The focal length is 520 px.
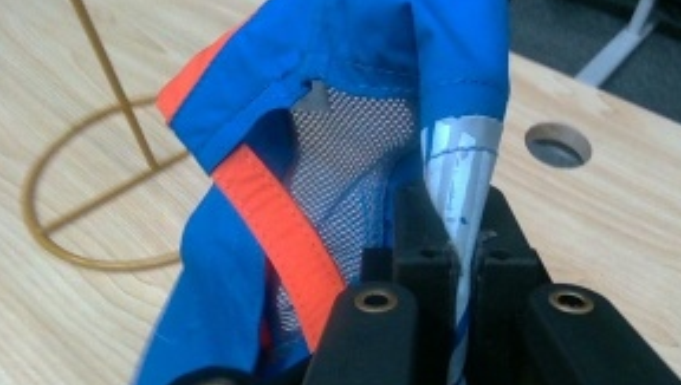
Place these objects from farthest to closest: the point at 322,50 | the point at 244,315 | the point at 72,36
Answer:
the point at 72,36 → the point at 244,315 → the point at 322,50

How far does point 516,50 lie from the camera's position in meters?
1.477

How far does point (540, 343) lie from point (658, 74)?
166.2cm

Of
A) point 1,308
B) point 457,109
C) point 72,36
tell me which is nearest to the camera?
point 457,109

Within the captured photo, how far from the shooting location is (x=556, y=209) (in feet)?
1.083

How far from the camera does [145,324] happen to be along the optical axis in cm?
28.9

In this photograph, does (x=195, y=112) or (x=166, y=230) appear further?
(x=166, y=230)

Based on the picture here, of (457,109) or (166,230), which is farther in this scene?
(166,230)

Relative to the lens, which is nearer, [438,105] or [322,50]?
[438,105]

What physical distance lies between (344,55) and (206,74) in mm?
39

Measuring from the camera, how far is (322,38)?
117 mm

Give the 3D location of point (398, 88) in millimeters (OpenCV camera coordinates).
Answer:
(14, -24, 117)

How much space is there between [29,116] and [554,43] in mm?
1460

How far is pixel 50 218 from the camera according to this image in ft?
1.112

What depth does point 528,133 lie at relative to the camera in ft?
1.244

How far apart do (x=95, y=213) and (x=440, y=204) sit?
0.997ft

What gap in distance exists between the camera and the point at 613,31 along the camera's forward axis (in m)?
1.534

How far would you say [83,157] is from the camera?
375mm

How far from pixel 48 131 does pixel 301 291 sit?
35.4 cm

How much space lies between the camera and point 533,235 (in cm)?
31.7

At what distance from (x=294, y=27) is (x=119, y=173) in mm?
280

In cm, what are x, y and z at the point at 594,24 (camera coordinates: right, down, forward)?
(80.9, -53.5, 156.2)

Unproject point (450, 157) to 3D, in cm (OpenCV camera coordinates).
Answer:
(2.0, -0.6, 9.0)
